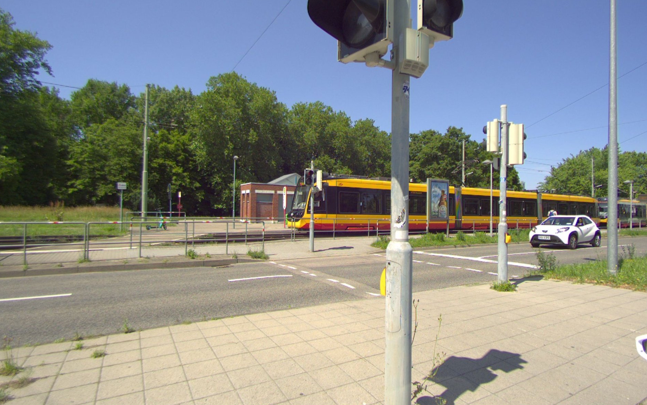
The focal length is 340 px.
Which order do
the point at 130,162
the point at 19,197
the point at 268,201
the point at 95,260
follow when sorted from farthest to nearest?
the point at 130,162 → the point at 19,197 → the point at 268,201 → the point at 95,260

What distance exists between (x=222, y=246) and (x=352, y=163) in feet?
214

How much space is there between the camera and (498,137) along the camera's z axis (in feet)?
20.9

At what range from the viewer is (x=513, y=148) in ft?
21.1

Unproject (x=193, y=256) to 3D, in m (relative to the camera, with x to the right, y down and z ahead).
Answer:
(-3.86, 1.55, 10.06)

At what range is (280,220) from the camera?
29.7 meters

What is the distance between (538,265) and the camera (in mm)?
8115

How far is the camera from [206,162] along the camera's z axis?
4932cm

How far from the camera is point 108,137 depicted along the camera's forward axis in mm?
43286

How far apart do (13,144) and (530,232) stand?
160 feet

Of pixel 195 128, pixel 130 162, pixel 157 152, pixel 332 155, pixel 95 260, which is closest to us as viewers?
pixel 95 260

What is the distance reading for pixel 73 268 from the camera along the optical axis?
333 inches

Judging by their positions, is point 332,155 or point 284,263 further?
point 332,155

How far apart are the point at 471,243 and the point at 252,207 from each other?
59.7 feet

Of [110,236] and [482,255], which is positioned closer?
[482,255]

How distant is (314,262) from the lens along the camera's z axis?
9838 millimetres

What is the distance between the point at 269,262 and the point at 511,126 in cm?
711

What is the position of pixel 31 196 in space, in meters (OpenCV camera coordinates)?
(-32.86, -0.64, 38.13)

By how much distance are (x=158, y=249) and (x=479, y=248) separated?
12.5 metres

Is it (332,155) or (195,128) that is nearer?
(195,128)

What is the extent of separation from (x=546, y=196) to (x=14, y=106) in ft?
184

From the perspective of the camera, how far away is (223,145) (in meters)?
50.1

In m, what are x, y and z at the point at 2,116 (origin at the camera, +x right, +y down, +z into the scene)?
(-34.50, -8.87, 36.52)
